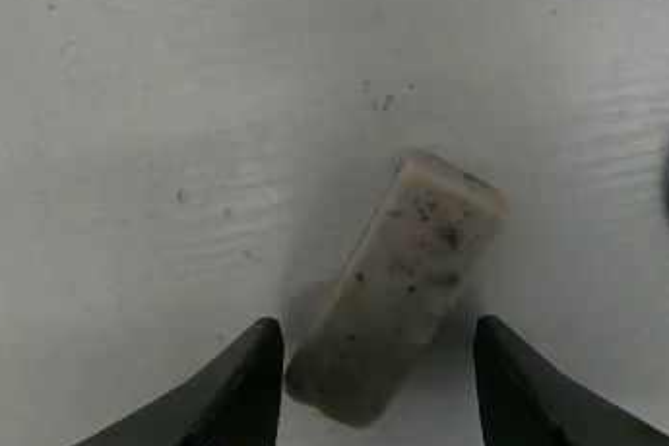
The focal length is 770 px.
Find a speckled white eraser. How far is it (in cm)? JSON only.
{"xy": [437, 220], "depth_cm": 13.3}
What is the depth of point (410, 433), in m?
0.163
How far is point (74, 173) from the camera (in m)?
0.146
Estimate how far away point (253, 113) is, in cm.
13.9
